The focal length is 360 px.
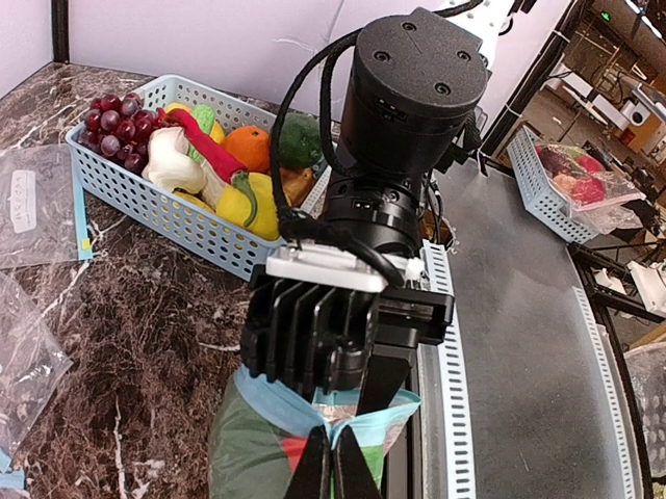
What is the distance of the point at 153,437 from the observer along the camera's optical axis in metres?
0.255

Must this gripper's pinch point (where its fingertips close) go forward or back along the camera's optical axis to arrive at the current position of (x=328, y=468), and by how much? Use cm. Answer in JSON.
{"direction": "back", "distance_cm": 1.9}

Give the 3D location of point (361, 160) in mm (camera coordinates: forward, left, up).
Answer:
(166, -18, 43)

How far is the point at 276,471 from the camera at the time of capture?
9.4cm

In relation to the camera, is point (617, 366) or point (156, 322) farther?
point (617, 366)

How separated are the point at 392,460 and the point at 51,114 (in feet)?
2.275

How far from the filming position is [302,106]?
0.719 m

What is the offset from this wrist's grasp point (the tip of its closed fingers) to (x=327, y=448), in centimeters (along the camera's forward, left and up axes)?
(-1.3, 0.2, 0.5)

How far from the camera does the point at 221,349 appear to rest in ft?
1.076

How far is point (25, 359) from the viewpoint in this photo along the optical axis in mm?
244

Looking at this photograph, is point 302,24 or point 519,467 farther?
point 302,24

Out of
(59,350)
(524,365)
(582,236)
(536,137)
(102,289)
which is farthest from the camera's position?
(536,137)

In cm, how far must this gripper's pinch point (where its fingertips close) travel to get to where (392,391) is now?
6.8

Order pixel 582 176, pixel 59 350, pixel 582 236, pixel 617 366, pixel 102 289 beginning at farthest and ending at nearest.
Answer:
pixel 582 236
pixel 582 176
pixel 617 366
pixel 102 289
pixel 59 350

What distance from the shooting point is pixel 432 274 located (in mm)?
478

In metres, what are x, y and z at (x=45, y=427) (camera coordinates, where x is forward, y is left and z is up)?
(0.218, 0.244, -0.155)

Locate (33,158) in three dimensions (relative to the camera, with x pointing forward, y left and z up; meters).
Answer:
(0.370, 0.403, 0.129)

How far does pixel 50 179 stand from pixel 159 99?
195 mm

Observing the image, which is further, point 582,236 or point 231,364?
point 582,236

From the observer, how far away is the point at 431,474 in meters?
0.303

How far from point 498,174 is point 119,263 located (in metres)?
0.793

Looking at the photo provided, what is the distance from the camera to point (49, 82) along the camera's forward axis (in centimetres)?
49.6

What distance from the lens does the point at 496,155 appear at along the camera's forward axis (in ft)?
2.521

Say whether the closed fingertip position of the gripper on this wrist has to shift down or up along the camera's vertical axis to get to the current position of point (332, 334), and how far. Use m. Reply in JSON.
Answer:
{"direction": "up", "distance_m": 0.034}

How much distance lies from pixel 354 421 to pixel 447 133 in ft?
0.370

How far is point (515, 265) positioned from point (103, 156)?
2.070 ft

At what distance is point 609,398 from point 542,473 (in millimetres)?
244
